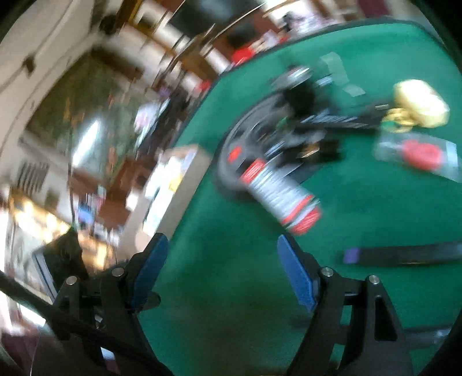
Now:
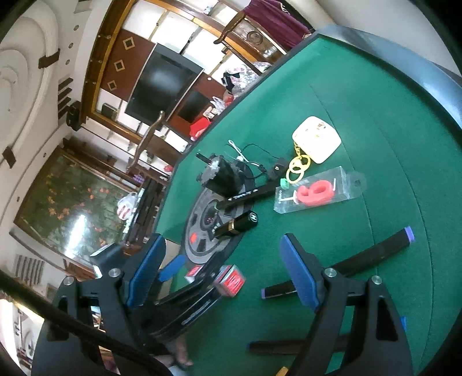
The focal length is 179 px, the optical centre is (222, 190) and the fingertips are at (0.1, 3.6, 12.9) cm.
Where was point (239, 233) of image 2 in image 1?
[316, 161]
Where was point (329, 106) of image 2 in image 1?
[429, 79]
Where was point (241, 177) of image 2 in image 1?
[324, 100]
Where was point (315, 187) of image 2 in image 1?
[423, 148]
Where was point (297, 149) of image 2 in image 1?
[400, 101]
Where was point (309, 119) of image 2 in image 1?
[414, 80]
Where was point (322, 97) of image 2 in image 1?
[417, 69]
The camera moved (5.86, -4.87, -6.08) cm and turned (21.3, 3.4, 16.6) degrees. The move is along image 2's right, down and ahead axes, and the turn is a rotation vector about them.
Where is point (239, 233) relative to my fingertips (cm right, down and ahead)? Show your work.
Match in image 1: (316, 161)
Lens distortion: too large to triangulate
Estimated depth ≈ 23.3 cm
Right of the camera = (x - centre x) · depth / focal length = (239 - 222) · 23.3 / 179 = 2.2 cm
Down from the camera = (y - centre y) · depth / focal length = (233 - 190) · 23.3 / 179 = 5.6 cm
Offset = (right, down, depth) - fingertips = (2.2, 5.6, 23.3) - (0.1, 3.6, 12.9) = (2.1, 2.0, 10.4) cm
Between the fingers? no
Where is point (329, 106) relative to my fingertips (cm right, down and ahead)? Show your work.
Match in image 1: (429, 79)
Lens distortion: too large to triangulate
Estimated depth ≈ 19.0 cm
Right of the camera ≈ 14.5 cm
Down from the camera ≈ -11.3 cm
Offset = (right, down, depth) - fingertips = (14.5, -11.3, 19.0) - (0.1, 3.6, 12.9) = (14.4, -14.9, 6.1) cm
Between the fingers? no
